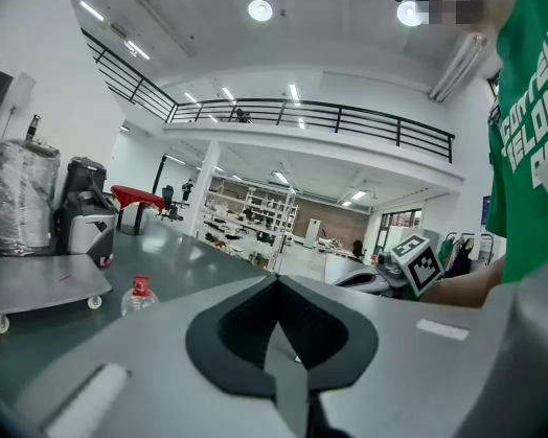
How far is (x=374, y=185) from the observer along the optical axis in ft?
13.713

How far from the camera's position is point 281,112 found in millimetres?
3078

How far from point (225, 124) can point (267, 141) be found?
3.820ft

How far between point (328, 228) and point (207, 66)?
829.1 centimetres

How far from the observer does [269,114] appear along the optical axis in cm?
331.5

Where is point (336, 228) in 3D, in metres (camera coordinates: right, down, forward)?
(2.921, 0.477, 7.179)

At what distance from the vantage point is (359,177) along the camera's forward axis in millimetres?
3632

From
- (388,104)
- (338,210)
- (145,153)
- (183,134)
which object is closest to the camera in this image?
(388,104)

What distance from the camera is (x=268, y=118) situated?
321.5 centimetres

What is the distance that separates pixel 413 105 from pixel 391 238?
15.792 feet

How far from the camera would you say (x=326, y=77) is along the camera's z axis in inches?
123.97

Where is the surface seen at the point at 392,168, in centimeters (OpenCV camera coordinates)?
(215.6, -86.9, 236.6)

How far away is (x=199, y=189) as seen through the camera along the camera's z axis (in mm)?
3443

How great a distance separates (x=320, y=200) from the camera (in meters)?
6.954

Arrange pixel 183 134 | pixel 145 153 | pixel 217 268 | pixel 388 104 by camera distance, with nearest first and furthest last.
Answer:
pixel 217 268
pixel 388 104
pixel 183 134
pixel 145 153

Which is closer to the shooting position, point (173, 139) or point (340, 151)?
point (340, 151)

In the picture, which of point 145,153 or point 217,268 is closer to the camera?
point 217,268

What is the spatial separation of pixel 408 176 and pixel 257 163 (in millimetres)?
4412

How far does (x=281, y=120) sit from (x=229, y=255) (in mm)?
3135

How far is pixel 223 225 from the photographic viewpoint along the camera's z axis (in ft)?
12.285

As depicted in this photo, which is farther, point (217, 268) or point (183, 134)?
point (183, 134)

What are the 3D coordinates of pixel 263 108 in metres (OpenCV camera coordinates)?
(-0.292, -2.785, 3.421)

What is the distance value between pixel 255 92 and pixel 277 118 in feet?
11.343
